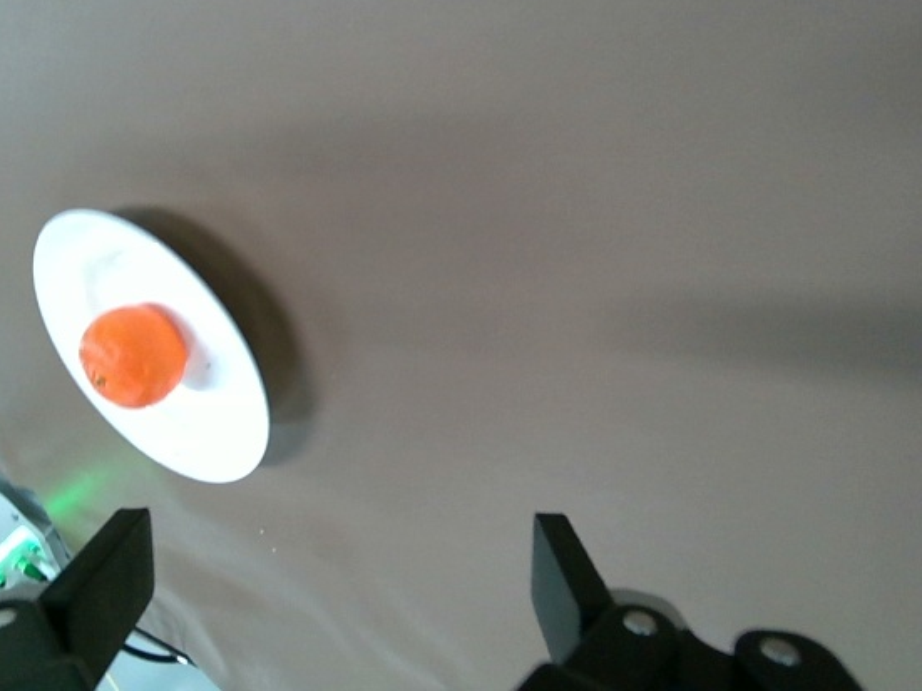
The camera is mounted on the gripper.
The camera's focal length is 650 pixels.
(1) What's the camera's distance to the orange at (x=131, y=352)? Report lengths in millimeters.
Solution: 442 mm
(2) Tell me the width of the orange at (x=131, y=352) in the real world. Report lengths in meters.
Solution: 0.07 m
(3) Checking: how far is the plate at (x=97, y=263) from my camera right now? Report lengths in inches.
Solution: 19 in
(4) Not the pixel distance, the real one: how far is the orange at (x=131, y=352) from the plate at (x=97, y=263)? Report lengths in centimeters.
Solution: 8 cm
